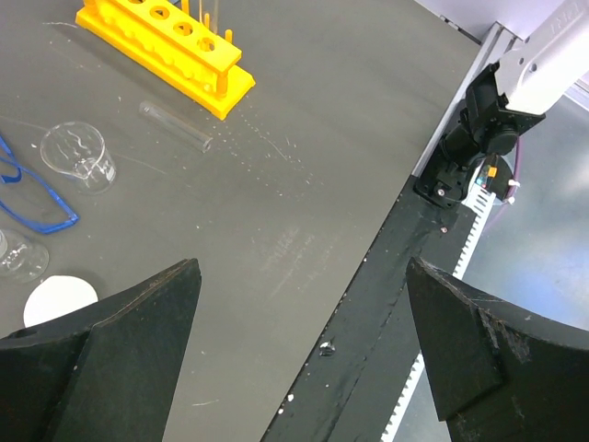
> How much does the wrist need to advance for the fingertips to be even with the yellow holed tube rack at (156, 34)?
Approximately 36.3 cm
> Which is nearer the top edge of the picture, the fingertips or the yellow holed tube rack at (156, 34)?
The yellow holed tube rack at (156, 34)
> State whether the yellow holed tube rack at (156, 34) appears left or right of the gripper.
Left
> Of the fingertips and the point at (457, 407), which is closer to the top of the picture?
The fingertips
